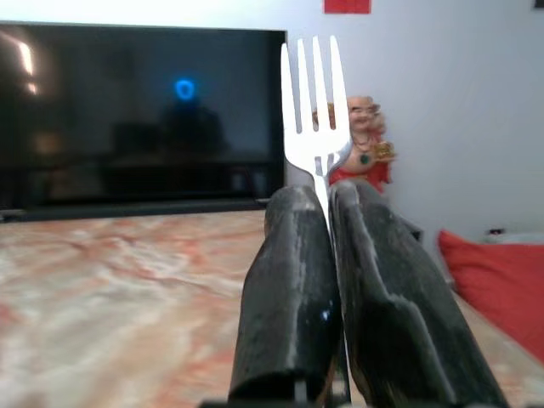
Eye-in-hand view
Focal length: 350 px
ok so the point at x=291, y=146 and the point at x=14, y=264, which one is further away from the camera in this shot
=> The point at x=14, y=264
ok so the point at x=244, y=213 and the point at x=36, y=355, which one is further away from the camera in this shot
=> The point at x=244, y=213
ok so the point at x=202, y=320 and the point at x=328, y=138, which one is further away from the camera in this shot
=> The point at x=202, y=320
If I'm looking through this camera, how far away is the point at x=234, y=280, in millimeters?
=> Approximately 529 millimeters
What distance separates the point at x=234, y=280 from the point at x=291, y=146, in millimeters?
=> Approximately 442 millimeters
